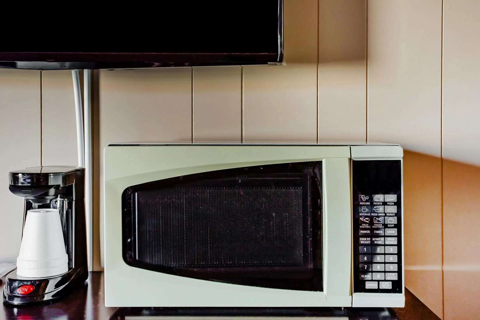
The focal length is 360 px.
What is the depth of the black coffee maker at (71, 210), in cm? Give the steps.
Opposite edges: (44, 166), (43, 302)
Physical size ≈ 28.5 cm
Size in the image = √((44 − 43)² + (302 − 166)²) = 136 px
Depth = focal length × physical size / size in the image = 360 × 28.5 / 136 = 75.4 cm
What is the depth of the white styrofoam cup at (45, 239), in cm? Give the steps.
Opposite edges: (42, 208), (42, 277)
Physical size ≈ 14.0 cm
Size in the image = 277 − 208 = 69 px
Depth = focal length × physical size / size in the image = 360 × 14.0 / 69 = 73.0 cm
